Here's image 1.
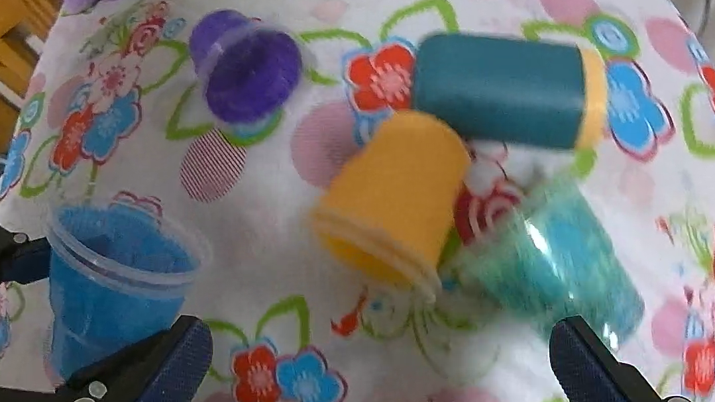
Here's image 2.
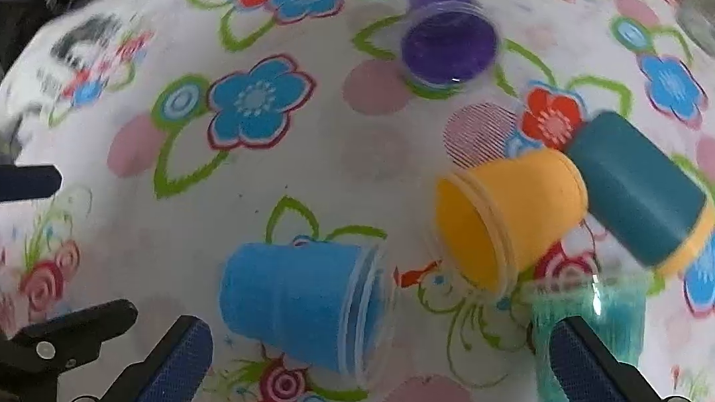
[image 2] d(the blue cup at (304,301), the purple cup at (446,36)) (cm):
21.5
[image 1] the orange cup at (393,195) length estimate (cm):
9.0
